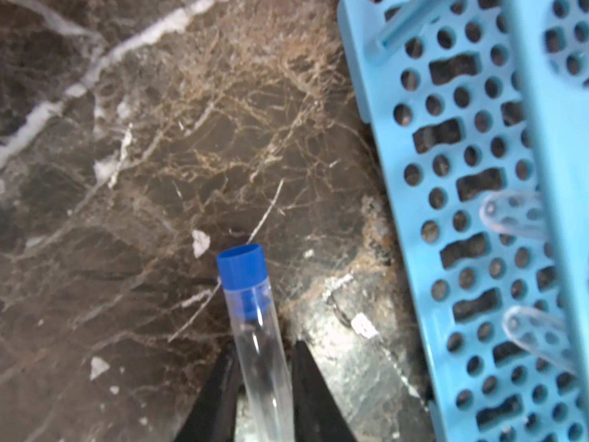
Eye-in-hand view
- vertically in the picture, does the blue-capped test tube at column 250, row 315 go down or up to reach the blue test-tube rack at column 476, row 209?
- Up
- Tell me if the gripper is on the right or left side of the blue test-tube rack at column 476, row 209 as shown in the photo.
- Left
- Left or right: which way does the blue-capped test tube at column 250, row 315 travel to reach the blue test-tube rack at column 476, row 209 in this shot?
- Right
- Would advancing the gripper 1 centimeter along its pointing direction carry the fingertips beyond the point level with the blue test-tube rack at column 476, row 209? Reply YES or NO.
- NO
